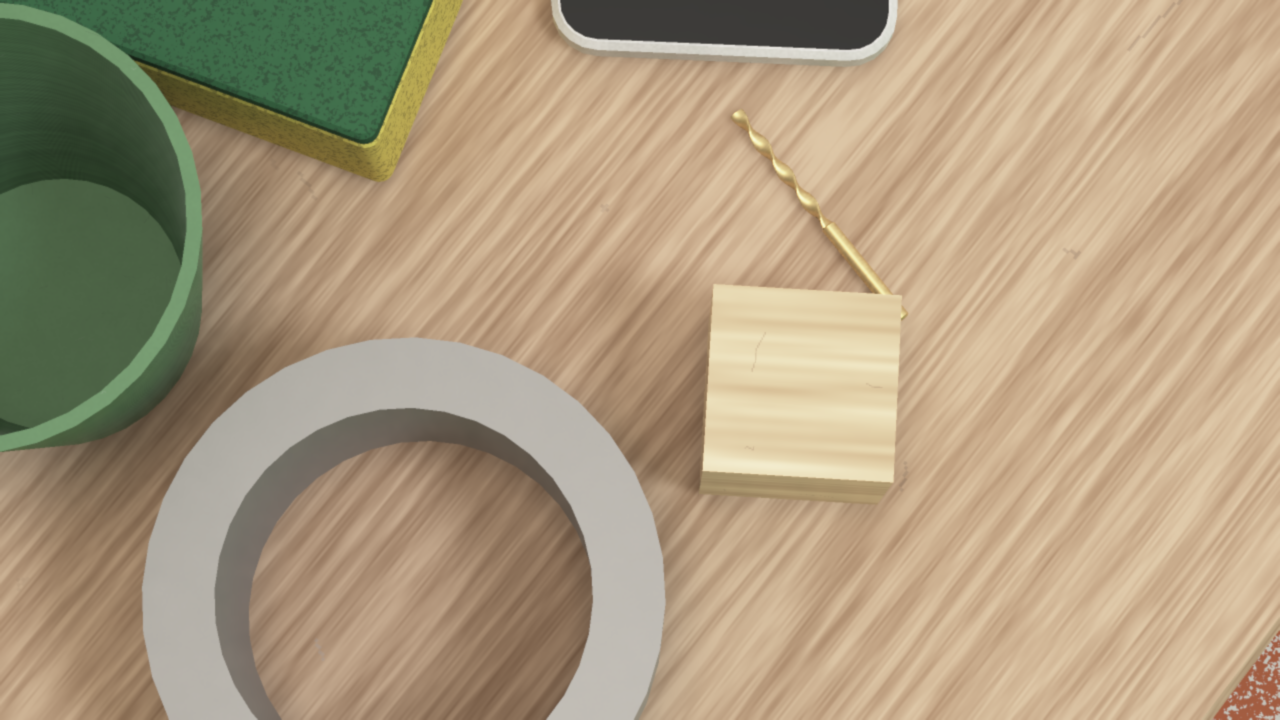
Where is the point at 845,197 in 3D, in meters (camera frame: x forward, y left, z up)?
(0.604, -0.046, 0.036)

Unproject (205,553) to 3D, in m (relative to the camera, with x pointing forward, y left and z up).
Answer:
(0.542, 0.087, -0.039)

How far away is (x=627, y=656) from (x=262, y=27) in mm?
153

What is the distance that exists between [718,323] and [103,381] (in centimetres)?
13.9

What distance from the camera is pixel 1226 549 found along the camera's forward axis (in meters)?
0.590

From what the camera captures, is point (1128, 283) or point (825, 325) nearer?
point (825, 325)

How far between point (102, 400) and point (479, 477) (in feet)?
0.350

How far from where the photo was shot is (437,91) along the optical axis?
60.8 cm

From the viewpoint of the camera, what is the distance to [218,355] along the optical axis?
23.54 inches

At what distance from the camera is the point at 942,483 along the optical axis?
593 millimetres

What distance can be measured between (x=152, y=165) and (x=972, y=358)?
7.22 inches

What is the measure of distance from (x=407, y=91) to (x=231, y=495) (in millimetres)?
100

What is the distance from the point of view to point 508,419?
547 millimetres

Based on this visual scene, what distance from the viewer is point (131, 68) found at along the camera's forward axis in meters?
0.523

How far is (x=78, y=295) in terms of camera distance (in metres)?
0.596

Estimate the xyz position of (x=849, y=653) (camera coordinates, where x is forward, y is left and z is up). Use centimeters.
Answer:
(58.7, -4.6, -6.4)

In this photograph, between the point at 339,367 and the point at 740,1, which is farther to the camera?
the point at 740,1

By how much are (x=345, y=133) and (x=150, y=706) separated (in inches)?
5.19

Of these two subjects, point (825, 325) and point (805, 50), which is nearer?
point (825, 325)

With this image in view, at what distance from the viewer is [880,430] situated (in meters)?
0.555

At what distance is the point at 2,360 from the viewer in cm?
59.4
